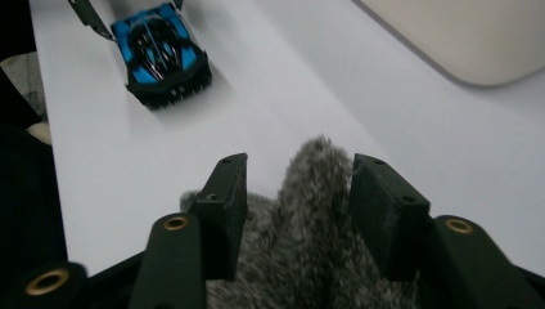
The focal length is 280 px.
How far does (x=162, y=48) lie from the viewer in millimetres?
239

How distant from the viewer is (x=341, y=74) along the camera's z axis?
0.239 m

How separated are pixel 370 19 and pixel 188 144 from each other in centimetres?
21.0

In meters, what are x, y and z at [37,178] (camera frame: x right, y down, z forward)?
(-0.260, 0.027, 0.307)

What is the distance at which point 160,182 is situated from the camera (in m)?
0.205

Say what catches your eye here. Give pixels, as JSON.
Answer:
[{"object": "cloth", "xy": [309, 213]}]

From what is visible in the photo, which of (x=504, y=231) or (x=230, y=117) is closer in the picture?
(x=504, y=231)

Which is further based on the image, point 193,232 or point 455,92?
point 455,92

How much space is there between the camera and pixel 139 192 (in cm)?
20.2

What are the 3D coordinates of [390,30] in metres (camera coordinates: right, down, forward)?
(0.110, -0.116, 0.259)

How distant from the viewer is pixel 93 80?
275 millimetres

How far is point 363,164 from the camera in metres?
0.093

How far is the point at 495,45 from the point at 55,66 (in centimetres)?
42.2

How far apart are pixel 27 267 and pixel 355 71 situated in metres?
0.349

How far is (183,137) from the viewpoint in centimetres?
22.3

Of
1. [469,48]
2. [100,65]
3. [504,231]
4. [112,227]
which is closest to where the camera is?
[504,231]

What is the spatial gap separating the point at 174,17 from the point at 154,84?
99mm

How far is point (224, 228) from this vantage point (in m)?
0.072
